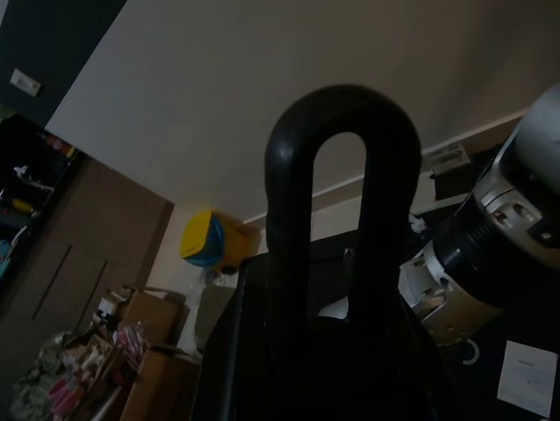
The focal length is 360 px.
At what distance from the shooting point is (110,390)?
3.707 feet

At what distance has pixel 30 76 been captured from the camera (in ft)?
3.365

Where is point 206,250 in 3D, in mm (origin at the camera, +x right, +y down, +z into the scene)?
(-275, 152, 1354)

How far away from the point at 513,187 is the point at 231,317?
0.193 m

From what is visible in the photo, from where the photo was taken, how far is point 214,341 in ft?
0.233

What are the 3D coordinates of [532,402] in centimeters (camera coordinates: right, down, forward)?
(45.0, 34.3, 63.6)

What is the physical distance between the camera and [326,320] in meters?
0.075

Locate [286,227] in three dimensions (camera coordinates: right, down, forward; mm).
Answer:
(1, 3, 65)

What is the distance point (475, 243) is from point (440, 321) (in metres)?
0.064

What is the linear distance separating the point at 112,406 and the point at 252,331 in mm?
1273

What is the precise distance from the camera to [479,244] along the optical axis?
214 millimetres

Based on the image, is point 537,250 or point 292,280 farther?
point 537,250

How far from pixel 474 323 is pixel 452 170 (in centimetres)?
86.3

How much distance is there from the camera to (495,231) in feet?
0.669

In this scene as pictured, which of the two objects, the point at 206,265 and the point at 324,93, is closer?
the point at 324,93

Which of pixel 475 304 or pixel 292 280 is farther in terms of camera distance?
pixel 475 304

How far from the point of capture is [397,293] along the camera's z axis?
77 mm

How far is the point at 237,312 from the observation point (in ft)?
0.241

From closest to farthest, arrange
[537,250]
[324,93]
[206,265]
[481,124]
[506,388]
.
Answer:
1. [324,93]
2. [537,250]
3. [506,388]
4. [481,124]
5. [206,265]

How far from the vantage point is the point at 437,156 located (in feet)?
3.292

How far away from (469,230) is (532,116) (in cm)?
7.2

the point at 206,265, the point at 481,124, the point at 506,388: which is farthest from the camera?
the point at 206,265
